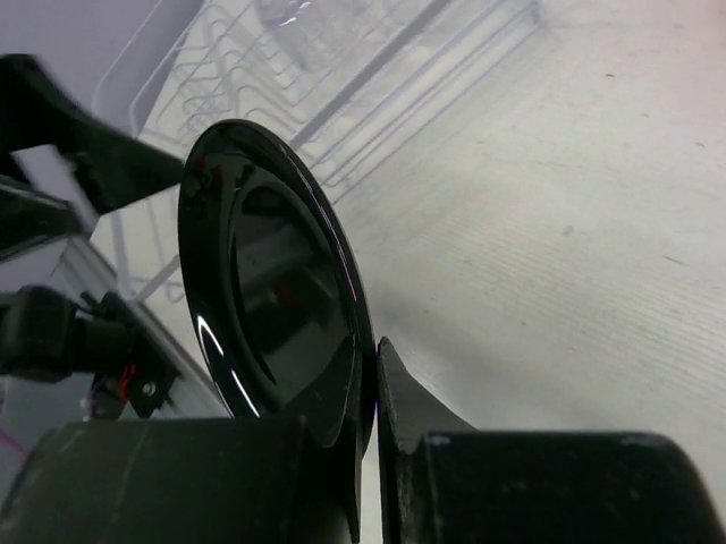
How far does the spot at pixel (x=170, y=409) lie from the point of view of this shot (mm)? 465
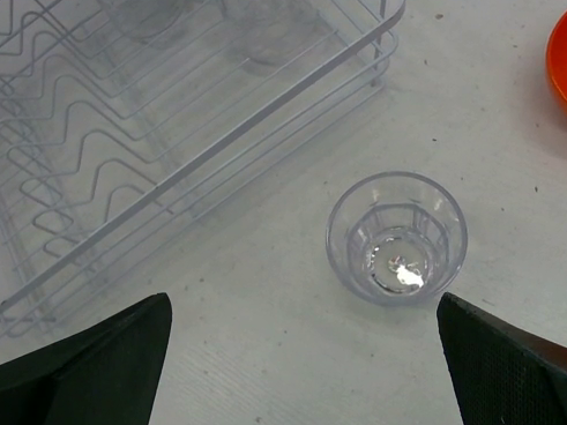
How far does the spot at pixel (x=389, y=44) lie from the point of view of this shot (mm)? 408
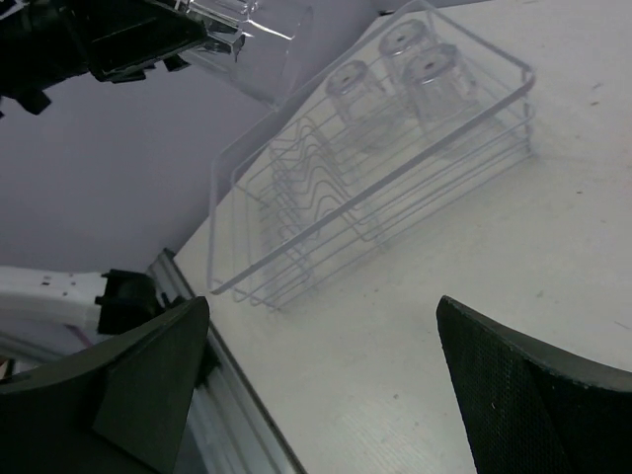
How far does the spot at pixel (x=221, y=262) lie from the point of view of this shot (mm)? 683
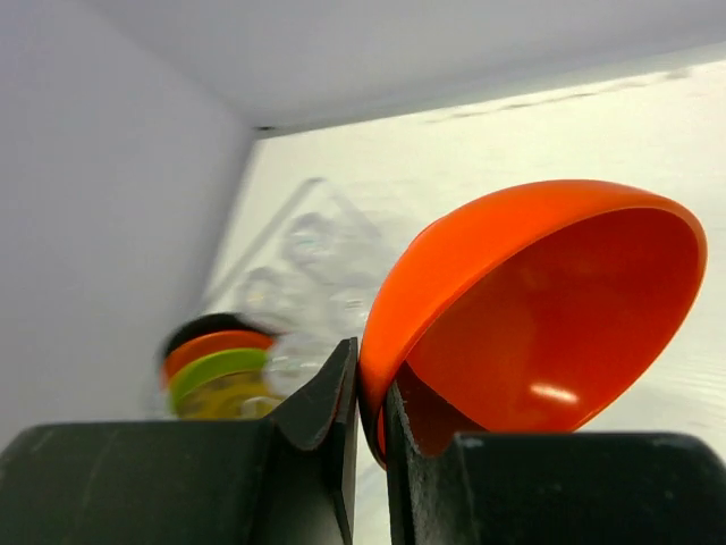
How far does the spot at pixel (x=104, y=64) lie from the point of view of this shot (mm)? 644
